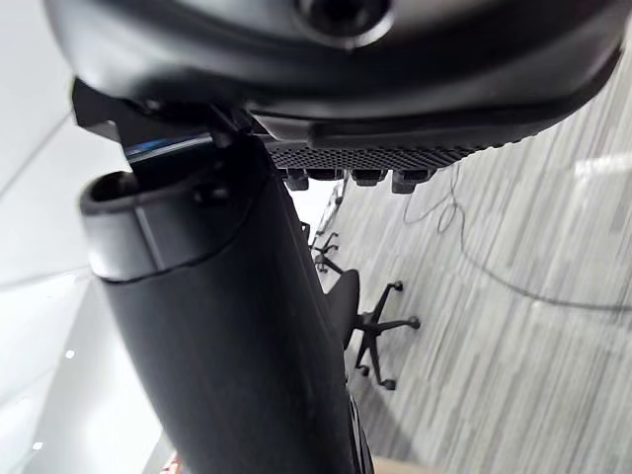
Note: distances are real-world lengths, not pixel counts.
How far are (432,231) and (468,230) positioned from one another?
1.032 ft

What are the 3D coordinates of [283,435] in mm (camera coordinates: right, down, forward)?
(-8, 41, 63)

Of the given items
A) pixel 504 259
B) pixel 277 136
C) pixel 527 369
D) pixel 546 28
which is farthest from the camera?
pixel 504 259

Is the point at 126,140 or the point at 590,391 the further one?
the point at 590,391

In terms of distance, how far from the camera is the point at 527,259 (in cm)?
106.0

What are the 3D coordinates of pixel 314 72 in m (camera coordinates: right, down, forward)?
(-0.001, -0.026, 0.045)

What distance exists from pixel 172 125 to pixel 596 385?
3.503ft

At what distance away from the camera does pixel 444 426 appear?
1173 millimetres

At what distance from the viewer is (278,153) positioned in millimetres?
84

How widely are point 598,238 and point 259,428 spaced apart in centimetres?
113.6

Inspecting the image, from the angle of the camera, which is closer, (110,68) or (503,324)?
(110,68)

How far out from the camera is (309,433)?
0.219ft

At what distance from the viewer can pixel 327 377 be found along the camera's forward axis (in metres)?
0.071

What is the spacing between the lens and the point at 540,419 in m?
0.843

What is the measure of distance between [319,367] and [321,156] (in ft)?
0.190

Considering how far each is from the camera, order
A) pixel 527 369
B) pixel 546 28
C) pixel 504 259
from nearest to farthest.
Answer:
pixel 546 28 → pixel 527 369 → pixel 504 259

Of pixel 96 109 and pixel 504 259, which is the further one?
pixel 504 259

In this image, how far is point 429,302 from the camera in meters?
1.537

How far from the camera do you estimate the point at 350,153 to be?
8.5 cm

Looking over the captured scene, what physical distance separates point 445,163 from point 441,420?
1.399 metres

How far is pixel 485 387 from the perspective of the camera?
105.2cm

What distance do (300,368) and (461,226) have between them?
5.203 ft

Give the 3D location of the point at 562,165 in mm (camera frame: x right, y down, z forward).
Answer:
(844, -272, 1056)
